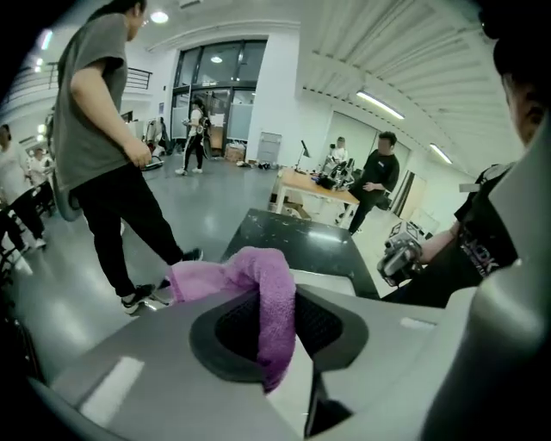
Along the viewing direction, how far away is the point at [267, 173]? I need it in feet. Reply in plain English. I'd say 11.5 ft.
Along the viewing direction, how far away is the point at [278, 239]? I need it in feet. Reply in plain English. I'd say 1.5 ft.
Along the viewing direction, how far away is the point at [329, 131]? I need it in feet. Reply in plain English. I'd say 11.3 ft.
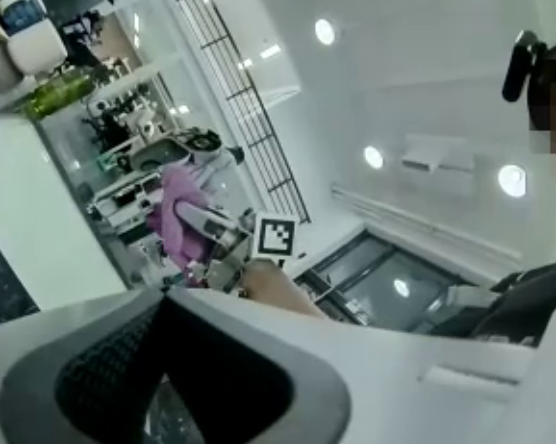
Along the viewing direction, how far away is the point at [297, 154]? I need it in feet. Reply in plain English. I'd say 23.5 ft.
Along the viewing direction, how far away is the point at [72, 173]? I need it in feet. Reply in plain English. I'd say 1.5 ft.
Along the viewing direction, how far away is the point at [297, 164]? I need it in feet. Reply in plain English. I'd say 23.8 ft.
